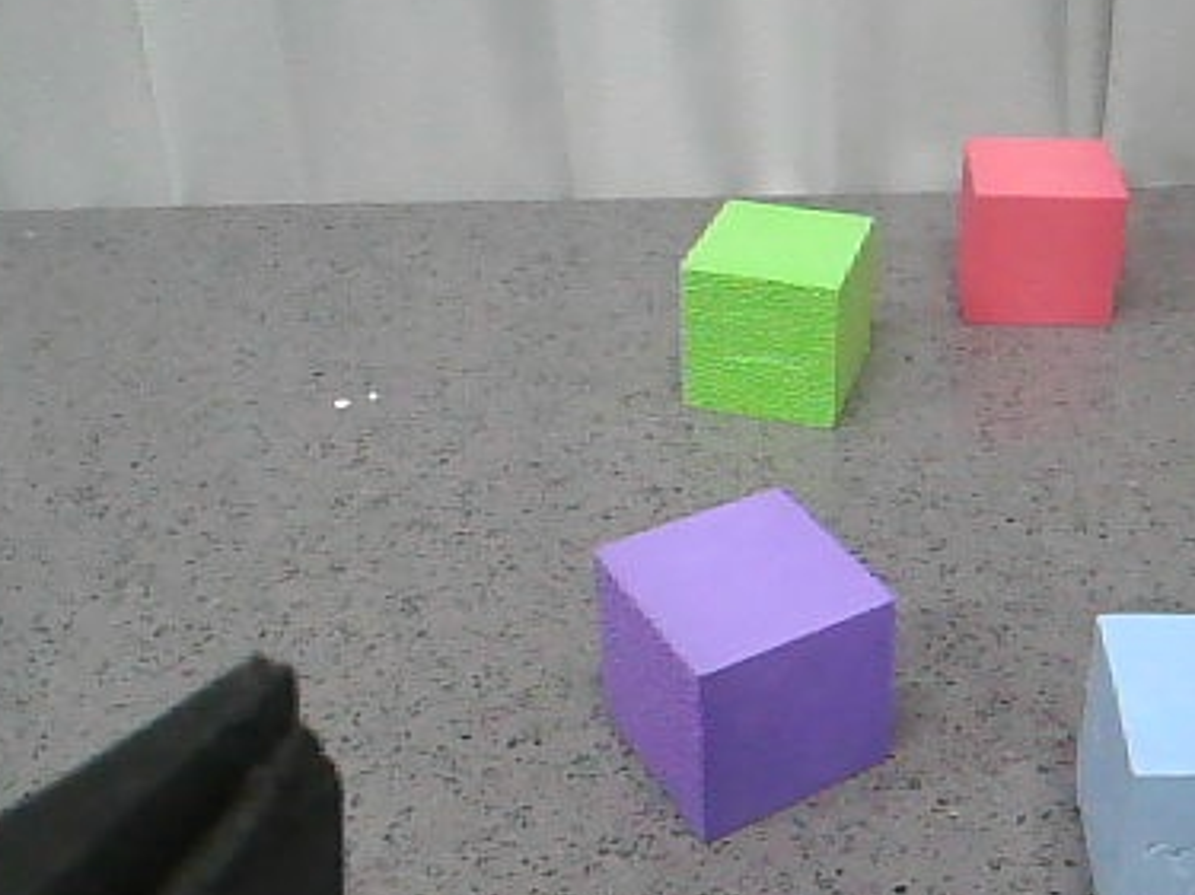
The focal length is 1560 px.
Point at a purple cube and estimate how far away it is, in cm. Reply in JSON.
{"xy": [744, 622], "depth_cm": 39.9}
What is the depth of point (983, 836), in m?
0.418
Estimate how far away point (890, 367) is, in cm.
62.3
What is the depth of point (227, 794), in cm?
9.2
